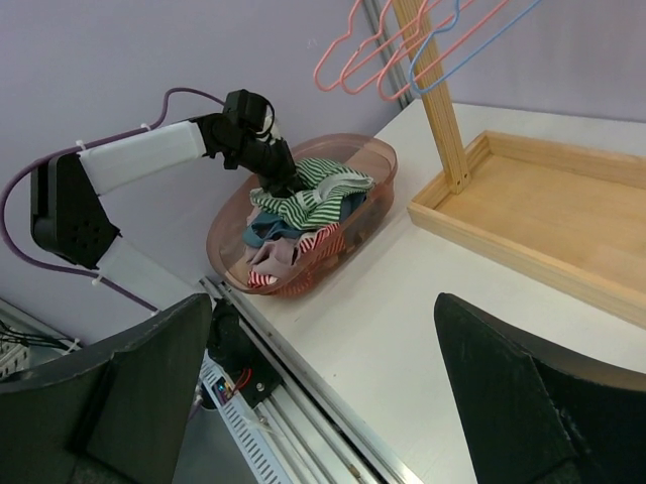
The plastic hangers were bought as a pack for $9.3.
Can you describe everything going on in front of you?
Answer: A white table holds a translucent pinkish basket of crumpled fabric, some of it striped, and a wooden frame with pink and blue hangers above it. A black and white robot arm with a purple cable reaches into the basket from the left. Two dark gripper fingers show at the bottom of the view.
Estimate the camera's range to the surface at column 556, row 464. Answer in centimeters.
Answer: The depth is 7.2 cm.
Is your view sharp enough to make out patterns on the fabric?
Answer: Yes, the image is clear enough for the stripes to be seen.
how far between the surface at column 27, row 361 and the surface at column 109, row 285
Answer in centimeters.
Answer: Roughly 79.3 cm.
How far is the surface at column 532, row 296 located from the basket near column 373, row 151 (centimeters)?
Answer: I get 43.7 cm.
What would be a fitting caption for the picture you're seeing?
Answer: A robot arm reaches into a basket of laundry beside a wooden hanger rack.
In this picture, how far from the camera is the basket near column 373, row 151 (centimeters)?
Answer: Depth: 84.7 cm.
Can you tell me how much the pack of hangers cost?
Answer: The pack of hangers cost $9.3.
